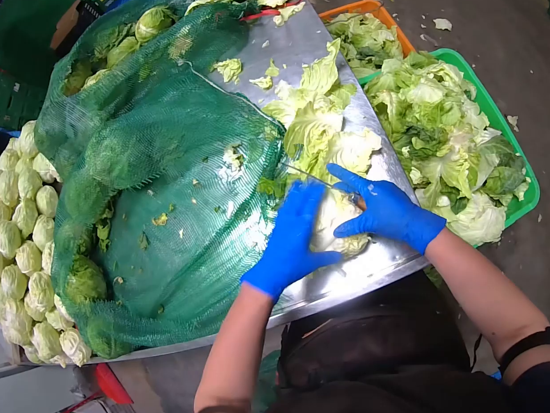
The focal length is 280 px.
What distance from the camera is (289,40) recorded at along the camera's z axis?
60.1cm

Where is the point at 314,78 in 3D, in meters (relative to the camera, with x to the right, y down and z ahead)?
(0.076, -0.281, 0.553)

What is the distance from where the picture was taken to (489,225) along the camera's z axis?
54.7cm

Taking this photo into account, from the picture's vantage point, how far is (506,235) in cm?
110.4

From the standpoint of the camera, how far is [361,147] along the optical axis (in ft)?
1.60

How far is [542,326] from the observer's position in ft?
0.58

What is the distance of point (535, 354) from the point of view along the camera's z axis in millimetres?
155

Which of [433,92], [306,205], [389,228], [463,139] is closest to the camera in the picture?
[389,228]

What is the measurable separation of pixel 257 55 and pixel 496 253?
152.6 cm

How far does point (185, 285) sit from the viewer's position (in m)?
0.60

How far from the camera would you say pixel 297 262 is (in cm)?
36.5

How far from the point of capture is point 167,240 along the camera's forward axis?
622 millimetres

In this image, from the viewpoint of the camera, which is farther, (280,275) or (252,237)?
(252,237)

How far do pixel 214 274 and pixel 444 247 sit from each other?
1.520 feet

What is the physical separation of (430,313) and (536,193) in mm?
628

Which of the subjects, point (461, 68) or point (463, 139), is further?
point (461, 68)

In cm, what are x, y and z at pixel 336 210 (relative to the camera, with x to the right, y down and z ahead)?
(9.1, 0.7, 40.0)

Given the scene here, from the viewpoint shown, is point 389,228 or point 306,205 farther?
point 306,205

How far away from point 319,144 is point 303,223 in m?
0.22

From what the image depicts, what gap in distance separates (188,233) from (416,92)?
63.7cm

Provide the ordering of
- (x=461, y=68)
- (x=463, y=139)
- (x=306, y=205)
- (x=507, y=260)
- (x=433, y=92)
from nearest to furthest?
(x=306, y=205)
(x=463, y=139)
(x=433, y=92)
(x=461, y=68)
(x=507, y=260)

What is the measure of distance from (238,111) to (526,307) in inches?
23.22

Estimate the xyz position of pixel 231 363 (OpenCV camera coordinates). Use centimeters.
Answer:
(-6.9, 20.7, 32.3)
